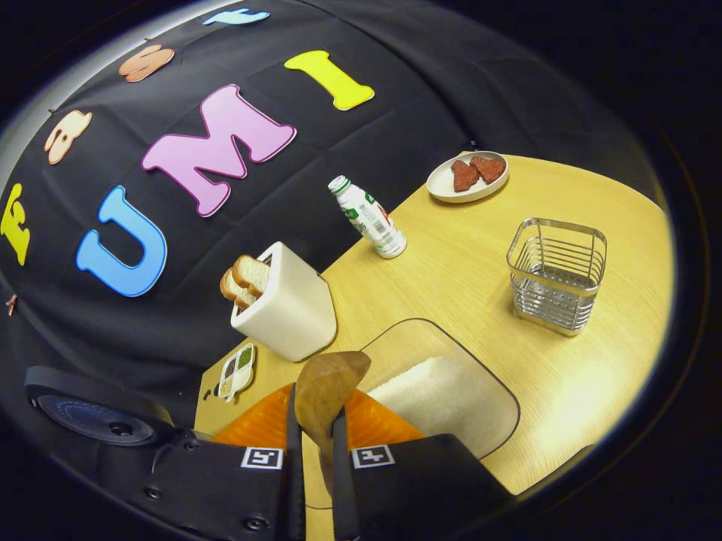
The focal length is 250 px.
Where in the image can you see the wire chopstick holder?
(556, 275)

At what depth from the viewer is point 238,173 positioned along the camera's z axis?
1.727 feet

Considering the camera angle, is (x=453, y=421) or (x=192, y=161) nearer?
(x=453, y=421)

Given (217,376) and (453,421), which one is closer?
(453,421)

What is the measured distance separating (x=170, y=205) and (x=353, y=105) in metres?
0.628

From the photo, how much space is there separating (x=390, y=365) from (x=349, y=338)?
115 mm

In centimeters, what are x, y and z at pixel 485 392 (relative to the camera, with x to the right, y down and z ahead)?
(13.4, 13.5, 19.0)

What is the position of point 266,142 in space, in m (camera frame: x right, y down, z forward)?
(-0.235, -0.399, 0.527)

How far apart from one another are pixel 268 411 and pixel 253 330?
0.295 metres

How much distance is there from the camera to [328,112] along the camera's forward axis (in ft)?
1.824

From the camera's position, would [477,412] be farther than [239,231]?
No

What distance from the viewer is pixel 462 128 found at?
729 millimetres

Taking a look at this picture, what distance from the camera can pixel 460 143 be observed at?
74.9 centimetres

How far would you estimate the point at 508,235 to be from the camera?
33.8 centimetres

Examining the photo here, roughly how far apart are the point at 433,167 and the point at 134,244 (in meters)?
0.991

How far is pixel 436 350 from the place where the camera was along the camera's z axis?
0.283 meters

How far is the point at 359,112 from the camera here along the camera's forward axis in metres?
0.587

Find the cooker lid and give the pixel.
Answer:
[95,421]

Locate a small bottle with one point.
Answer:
(368, 218)

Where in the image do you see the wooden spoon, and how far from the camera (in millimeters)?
(328,383), 92 millimeters

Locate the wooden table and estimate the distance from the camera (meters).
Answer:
(456, 278), 0.357 meters

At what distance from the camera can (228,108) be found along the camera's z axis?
44.0 cm
